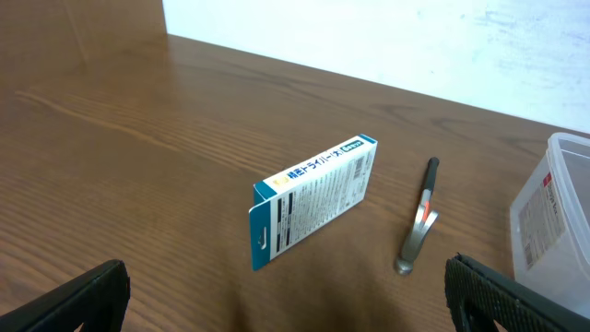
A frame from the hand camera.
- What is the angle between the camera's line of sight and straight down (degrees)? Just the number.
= 50
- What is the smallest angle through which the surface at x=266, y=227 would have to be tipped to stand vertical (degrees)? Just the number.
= 4
